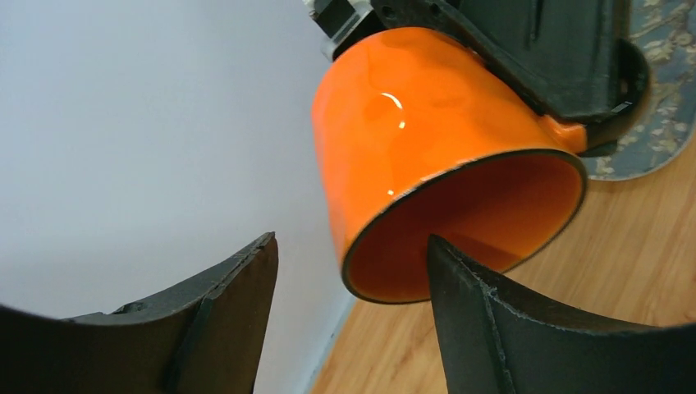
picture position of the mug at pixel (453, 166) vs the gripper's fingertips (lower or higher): higher
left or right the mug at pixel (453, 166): right
